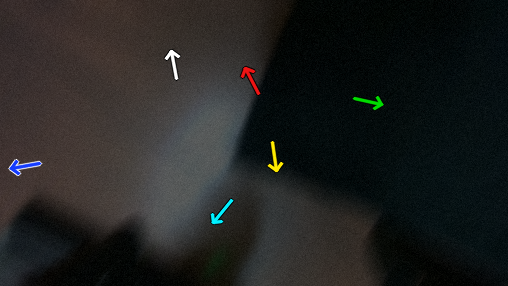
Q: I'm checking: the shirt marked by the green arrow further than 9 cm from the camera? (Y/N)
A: Y
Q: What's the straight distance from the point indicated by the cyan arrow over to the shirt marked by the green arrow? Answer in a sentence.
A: My estimate is 18.4 cm.
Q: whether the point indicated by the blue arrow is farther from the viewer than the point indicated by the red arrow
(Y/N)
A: Y
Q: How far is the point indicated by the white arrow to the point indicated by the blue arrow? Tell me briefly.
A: Roughly 20.1 cm in a straight line.
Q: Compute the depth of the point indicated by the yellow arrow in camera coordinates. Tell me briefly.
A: About 22.8 cm from the camera.
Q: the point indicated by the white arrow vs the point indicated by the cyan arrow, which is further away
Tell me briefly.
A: The point indicated by the cyan arrow.
